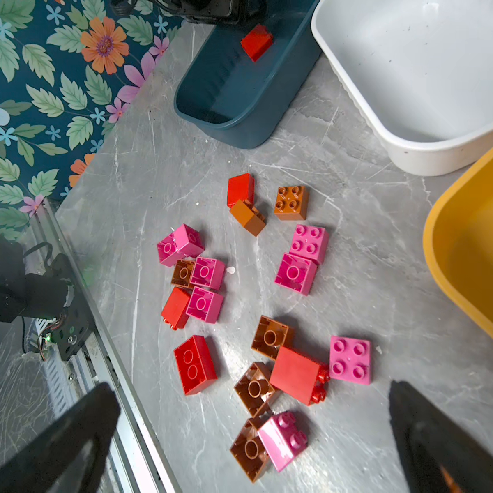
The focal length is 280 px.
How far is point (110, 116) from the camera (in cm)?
67.0
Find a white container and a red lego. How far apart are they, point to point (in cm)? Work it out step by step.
White container: pixel (444, 69), depth ~ 28.5 cm
Red lego: pixel (192, 356), depth ~ 30.3 cm
Offset in the image plane ~ 38.6 cm
Depth offset = 30.3 - 28.5 = 1.8 cm
Distance = sqrt(offset in the image plane**2 + depth offset**2) = sqrt(38.6**2 + 1.8**2) = 38.6 cm
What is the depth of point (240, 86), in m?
0.443
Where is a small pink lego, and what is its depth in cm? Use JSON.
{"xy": [349, 360], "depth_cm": 23.0}
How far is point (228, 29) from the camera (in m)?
0.422
